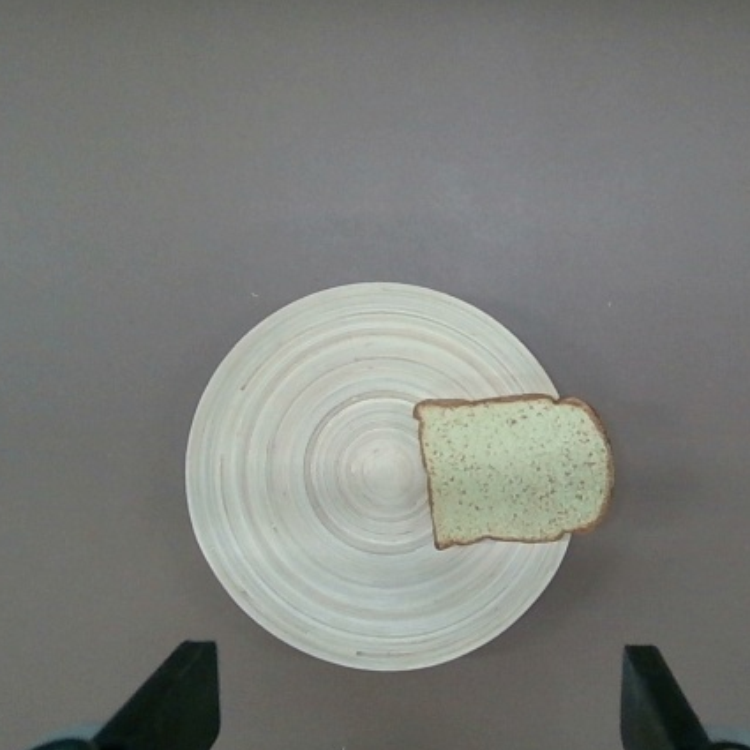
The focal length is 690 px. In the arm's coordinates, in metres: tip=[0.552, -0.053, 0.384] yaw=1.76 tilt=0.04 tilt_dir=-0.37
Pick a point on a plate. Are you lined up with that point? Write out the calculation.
Plate: pixel (306, 475)
Going straight down, the gripper lands at: (463, 424)
Error right in the picture ≈ -0.128 m
Error up in the picture ≈ -0.045 m
Picture right, in the arm's axes = (cos(yaw), sin(yaw)) = (cos(1.76), sin(1.76)) = (-0.188, 0.982)
Picture up, in the arm's axes = (-sin(yaw), cos(yaw)) = (-0.982, -0.188)
Move = error right × picture right + error up × picture up = -0.128 × (-0.188, 0.982) + (-0.045) × (-0.982, -0.188) = (0.068, -0.117) m
Target = tip + move = (0.552, -0.053) + (0.068, -0.117) = (0.620, -0.170) m
Distance to move = √(0.068² + (-0.117)²) = 0.135 m
Lined up (within 0.02 m)? 0.135 ≥ 0.02, so no
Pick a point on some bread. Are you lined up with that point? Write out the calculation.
Bread: pixel (517, 466)
Going straight down, the gripper lands at: (463, 424)
Error right in the picture ≈ 0.039 m
Error up in the picture ≈ -0.030 m
Picture right, in the arm's axes = (cos(yaw), sin(yaw)) = (cos(1.76), sin(1.76)) = (-0.188, 0.982)
Picture up, in the arm's axes = (-sin(yaw), cos(yaw)) = (-0.982, -0.188)
Move = error right × picture right + error up × picture up = 0.039 × (-0.188, 0.982) + (-0.030) × (-0.982, -0.188) = (0.022, 0.044) m
Target = tip + move = (0.552, -0.053) + (0.022, 0.044) = (0.574, -0.009) m
Distance to move = √(0.022² + 0.044²) = 0.049 m
Lined up (within 0.02 m)? 0.049 ≥ 0.02, so no
